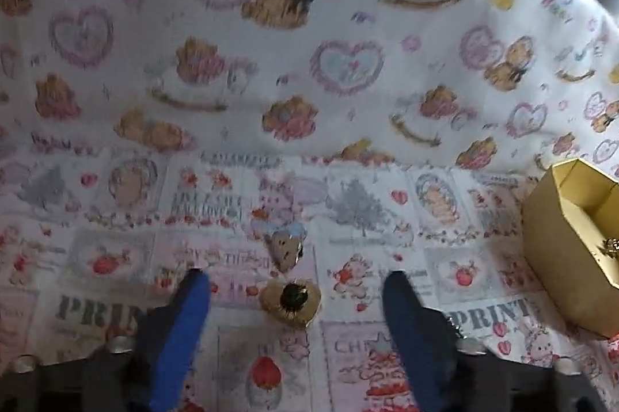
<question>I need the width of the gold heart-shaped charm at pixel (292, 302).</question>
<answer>2.5 cm</answer>
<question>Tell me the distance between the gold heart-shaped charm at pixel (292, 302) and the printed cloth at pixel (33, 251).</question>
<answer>12.5 cm</answer>
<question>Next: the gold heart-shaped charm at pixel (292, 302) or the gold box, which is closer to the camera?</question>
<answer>the gold heart-shaped charm</answer>
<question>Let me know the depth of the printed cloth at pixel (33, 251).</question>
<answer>13.4 cm</answer>
